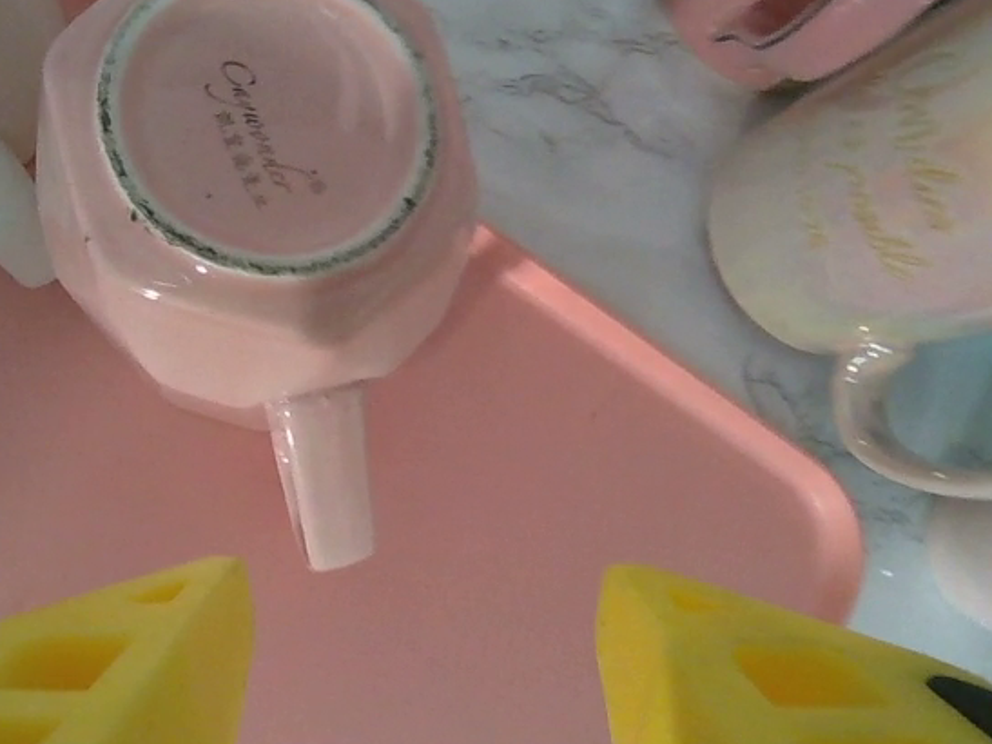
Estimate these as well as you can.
Question: Horizontally speaking, is the iridescent mug at <876, 216> between the pink mug at <269, 162> and the right edge of the image?
Answer: yes

Question: Is pulling the iridescent mug at <876, 216> to the left in the photo a way to move it away from the pink mug at <269, 162>?
Answer: no

Question: Does the pink mug at <269, 162> miss out on being the more distant of it and the iridescent mug at <876, 216> from the lens?
Answer: yes

